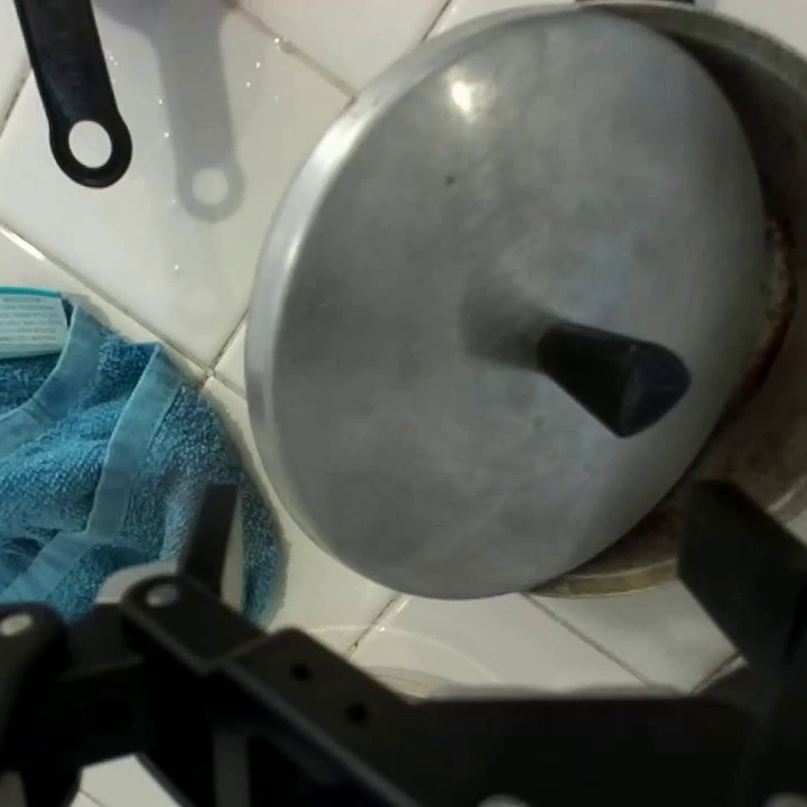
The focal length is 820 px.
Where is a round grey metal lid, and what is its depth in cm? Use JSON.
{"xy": [509, 315], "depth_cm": 19.9}
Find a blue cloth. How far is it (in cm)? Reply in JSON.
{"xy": [45, 457], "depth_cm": 28.7}
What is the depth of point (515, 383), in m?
0.21
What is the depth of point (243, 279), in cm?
29.8
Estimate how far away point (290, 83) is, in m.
0.27
